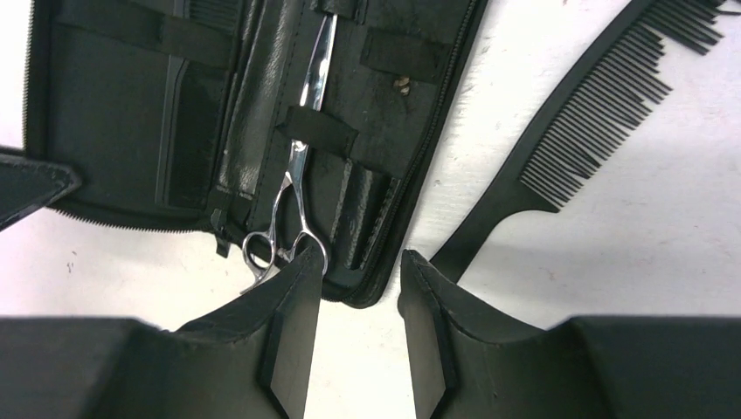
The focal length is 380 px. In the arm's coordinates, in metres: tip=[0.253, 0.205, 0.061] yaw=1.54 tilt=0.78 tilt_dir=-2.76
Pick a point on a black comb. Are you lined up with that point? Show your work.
Black comb: pixel (590, 113)
Spot straight below the gripper: (396, 229)
Offset right in the picture ≈ 0.083 m
Offset up in the picture ≈ 0.057 m
Picture right, in the arm's axes = (cos(yaw), sin(yaw)) = (cos(1.54), sin(1.54)) = (0.031, 1.000)
Picture up, in the arm's axes = (-sin(yaw), cos(yaw)) = (-1.000, 0.031)
Move = offset right × picture right + offset up × picture up = 0.083 × (0.031, 1.000) + 0.057 × (-1.000, 0.031) = (-0.054, 0.085) m
Goal = tip + move = (0.253, 0.205) + (-0.054, 0.085) = (0.199, 0.290) m
Length of the move = √((-0.054)² + 0.085²) = 0.101 m
Lined up (within 0.02 m)? 0.101 ≥ 0.02, so no
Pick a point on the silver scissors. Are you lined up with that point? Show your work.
Silver scissors: pixel (315, 82)
Spot straight below the gripper: (396, 229)
Offset right in the picture ≈ -0.045 m
Offset up in the picture ≈ 0.075 m
Picture right, in the arm's axes = (cos(yaw), sin(yaw)) = (cos(1.54), sin(1.54)) = (0.031, 1.000)
Picture up, in the arm's axes = (-sin(yaw), cos(yaw)) = (-1.000, 0.031)
Move = offset right × picture right + offset up × picture up = -0.045 × (0.031, 1.000) + 0.075 × (-1.000, 0.031) = (-0.076, -0.043) m
Goal = tip + move = (0.253, 0.205) + (-0.076, -0.043) = (0.177, 0.162) m
Length of the move = √((-0.076)² + (-0.043)²) = 0.087 m
Lined up (within 0.02 m)? 0.087 ≥ 0.02, so no
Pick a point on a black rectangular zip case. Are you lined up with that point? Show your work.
Black rectangular zip case: pixel (165, 78)
Spot straight below the gripper: (396, 229)
Offset right in the picture ≈ -0.124 m
Offset up in the picture ≈ 0.078 m
Picture right, in the arm's axes = (cos(yaw), sin(yaw)) = (cos(1.54), sin(1.54)) = (0.031, 1.000)
Picture up, in the arm's axes = (-sin(yaw), cos(yaw)) = (-1.000, 0.031)
Move = offset right × picture right + offset up × picture up = -0.124 × (0.031, 1.000) + 0.078 × (-1.000, 0.031) = (-0.082, -0.122) m
Goal = tip + move = (0.253, 0.205) + (-0.082, -0.122) = (0.171, 0.083) m
Length of the move = √((-0.082)² + (-0.122)²) = 0.147 m
Lined up (within 0.02 m)? 0.147 ≥ 0.02, so no
